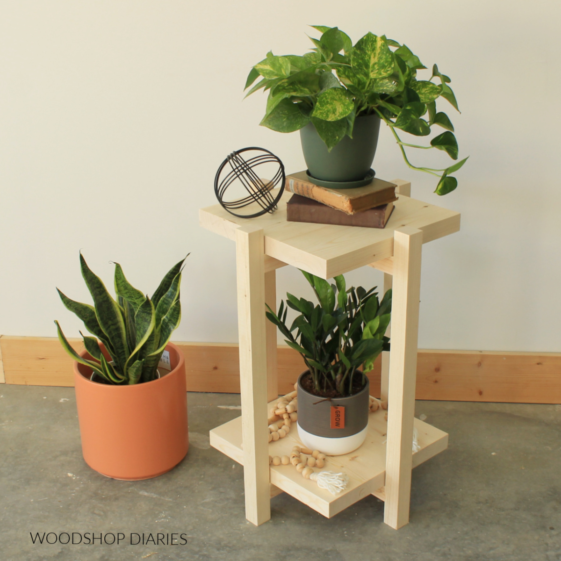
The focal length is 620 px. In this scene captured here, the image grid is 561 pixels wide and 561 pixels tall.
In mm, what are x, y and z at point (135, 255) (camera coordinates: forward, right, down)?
(1824, -427, -74)

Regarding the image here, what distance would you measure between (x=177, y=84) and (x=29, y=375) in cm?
102

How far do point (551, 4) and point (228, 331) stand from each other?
1.22 meters

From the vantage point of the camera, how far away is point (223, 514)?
1430mm

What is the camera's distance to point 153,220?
178cm

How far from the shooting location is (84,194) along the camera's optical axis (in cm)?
178

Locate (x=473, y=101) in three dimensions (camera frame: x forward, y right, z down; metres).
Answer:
(1.58, 0.49, -0.46)

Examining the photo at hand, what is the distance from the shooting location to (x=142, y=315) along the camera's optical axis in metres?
1.47

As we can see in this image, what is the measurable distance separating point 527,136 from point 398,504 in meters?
0.98

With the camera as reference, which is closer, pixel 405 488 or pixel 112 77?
pixel 405 488

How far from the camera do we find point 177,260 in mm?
1818

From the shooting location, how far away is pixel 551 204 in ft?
5.44

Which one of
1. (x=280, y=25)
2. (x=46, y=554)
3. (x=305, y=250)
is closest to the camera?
(x=305, y=250)

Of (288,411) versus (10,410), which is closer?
(288,411)

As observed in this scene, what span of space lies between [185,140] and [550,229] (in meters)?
1.02

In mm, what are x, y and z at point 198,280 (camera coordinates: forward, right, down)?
(1836, -242, 1)

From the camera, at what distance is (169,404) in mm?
1503

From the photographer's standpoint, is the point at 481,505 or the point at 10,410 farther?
the point at 10,410

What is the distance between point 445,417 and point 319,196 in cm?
89

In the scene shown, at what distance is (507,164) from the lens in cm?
163

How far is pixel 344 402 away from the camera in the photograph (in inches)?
52.7

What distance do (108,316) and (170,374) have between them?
7.9 inches

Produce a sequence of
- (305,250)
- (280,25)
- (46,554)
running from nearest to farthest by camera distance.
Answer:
(305,250) → (46,554) → (280,25)
